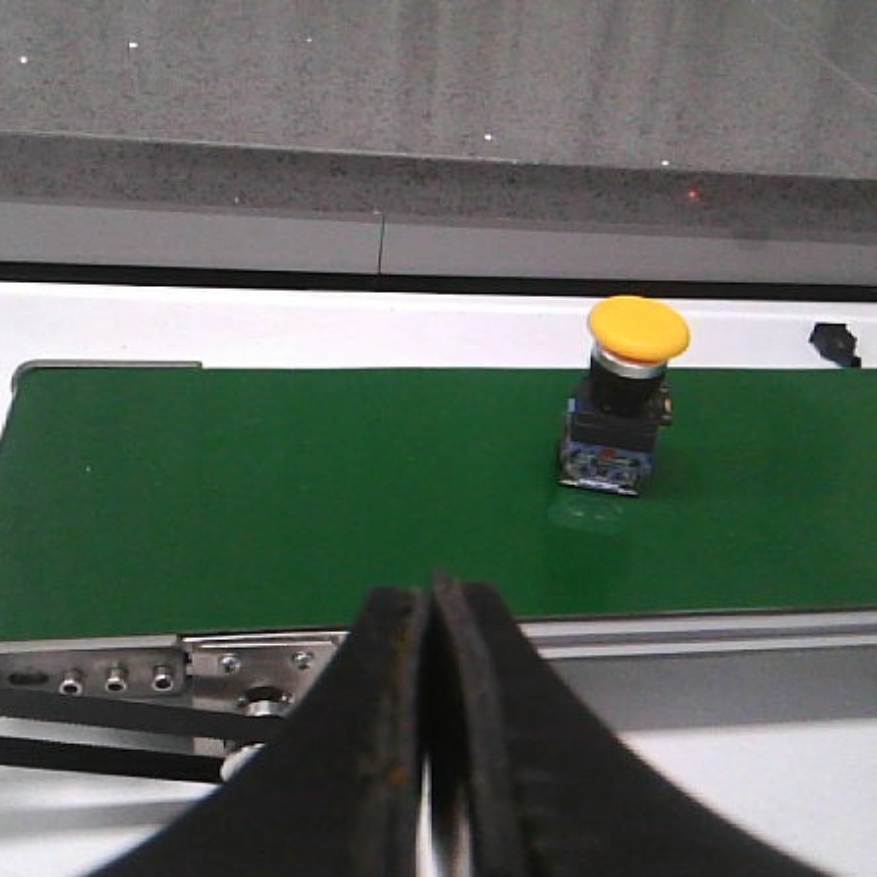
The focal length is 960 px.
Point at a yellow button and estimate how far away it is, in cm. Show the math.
Position in the image: (632, 328)
Edges: (591, 329), (687, 329)
Span in the image = 687 - 591 = 96 px
Real span: about 3.5 cm
Depth = focal length * real span / span in the image = 960 * 3.5 / 96 = 35.0 cm
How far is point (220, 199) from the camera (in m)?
0.574
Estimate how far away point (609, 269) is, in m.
0.648
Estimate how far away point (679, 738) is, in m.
0.384
